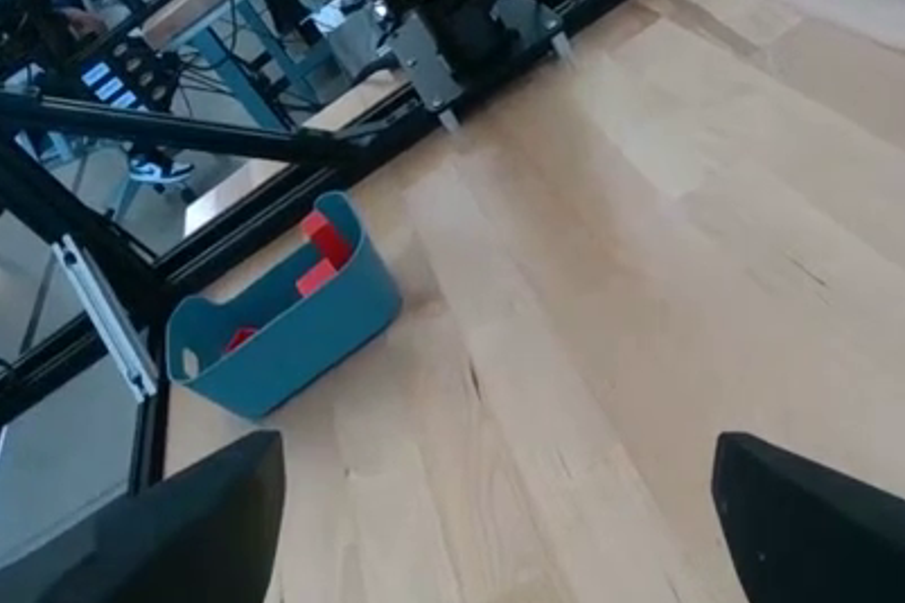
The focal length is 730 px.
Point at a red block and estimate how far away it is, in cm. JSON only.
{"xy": [319, 229], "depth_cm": 44.0}
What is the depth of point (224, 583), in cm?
8.2
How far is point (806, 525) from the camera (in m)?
0.085
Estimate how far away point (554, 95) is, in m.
0.544
